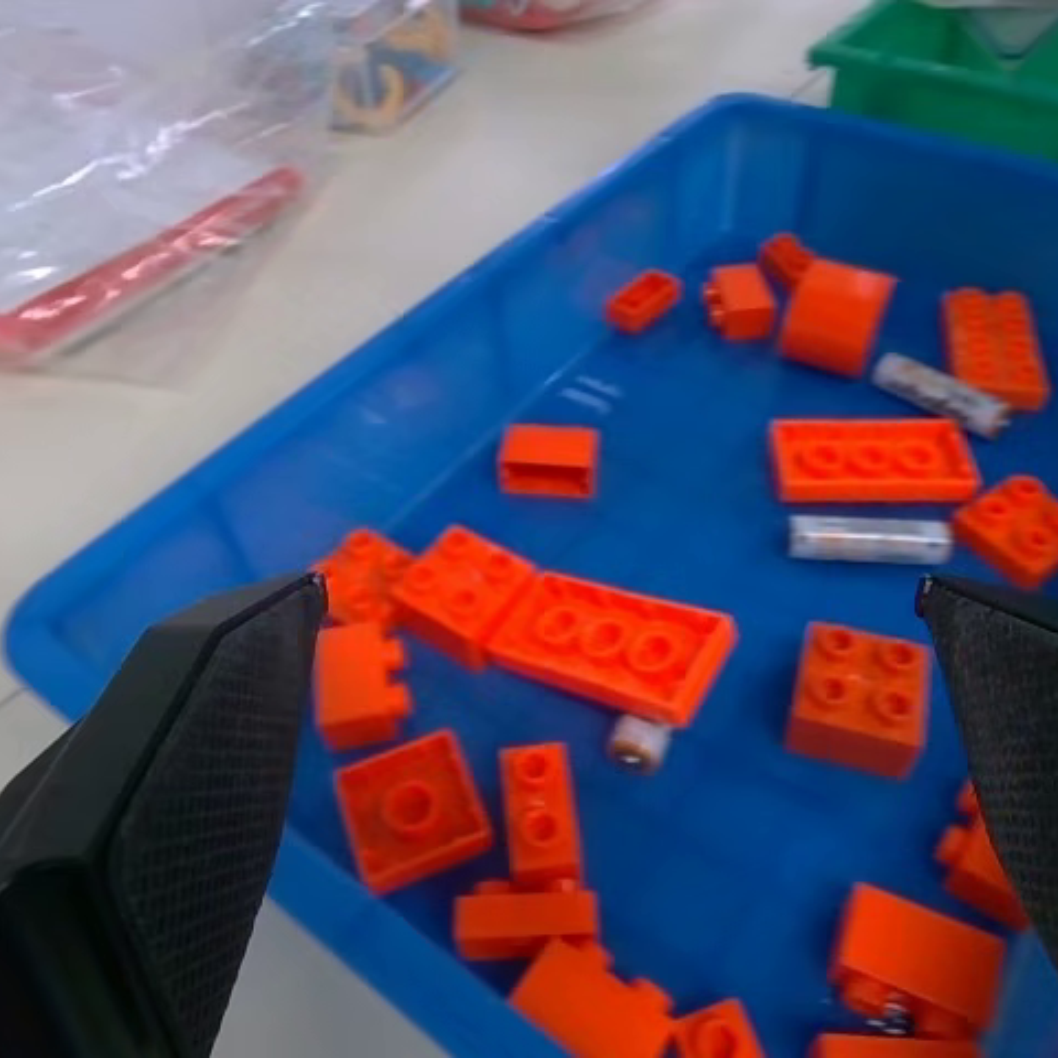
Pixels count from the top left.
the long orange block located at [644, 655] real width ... 3.0 centimetres
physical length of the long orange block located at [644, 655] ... 5.6 centimetres
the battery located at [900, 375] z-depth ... 29.9 centimetres
